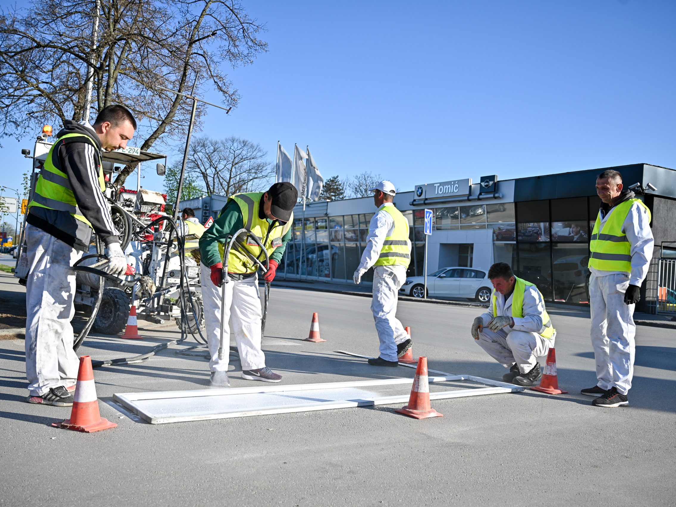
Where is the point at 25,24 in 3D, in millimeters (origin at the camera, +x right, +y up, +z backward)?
(-7169, 5265, -14069)

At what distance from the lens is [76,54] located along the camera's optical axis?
14397 mm

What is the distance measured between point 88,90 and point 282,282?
24.3 metres

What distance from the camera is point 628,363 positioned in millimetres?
5618

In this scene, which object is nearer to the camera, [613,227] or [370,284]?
[613,227]

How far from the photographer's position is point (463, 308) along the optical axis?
20466 mm

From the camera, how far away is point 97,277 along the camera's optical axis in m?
8.66

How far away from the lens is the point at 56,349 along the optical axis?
4.67 m

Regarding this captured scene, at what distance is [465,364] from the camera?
25.9ft

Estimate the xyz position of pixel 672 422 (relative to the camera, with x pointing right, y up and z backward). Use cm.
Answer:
(282, -143, -508)

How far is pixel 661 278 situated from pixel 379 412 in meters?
19.6

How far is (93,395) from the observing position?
407 centimetres

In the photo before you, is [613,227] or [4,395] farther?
[613,227]

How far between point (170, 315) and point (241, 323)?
198 inches

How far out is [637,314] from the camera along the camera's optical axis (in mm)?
20450

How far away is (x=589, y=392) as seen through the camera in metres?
5.95

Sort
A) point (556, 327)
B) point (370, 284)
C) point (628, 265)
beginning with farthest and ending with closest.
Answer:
point (370, 284) > point (556, 327) > point (628, 265)

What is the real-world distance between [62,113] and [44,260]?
1247 cm

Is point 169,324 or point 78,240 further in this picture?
point 169,324

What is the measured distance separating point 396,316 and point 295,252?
27884 millimetres

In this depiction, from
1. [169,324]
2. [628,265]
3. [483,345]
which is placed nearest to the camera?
[628,265]

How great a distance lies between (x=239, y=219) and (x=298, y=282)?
108ft

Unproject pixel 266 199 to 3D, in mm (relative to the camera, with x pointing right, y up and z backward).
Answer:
(-680, 513, -5805)
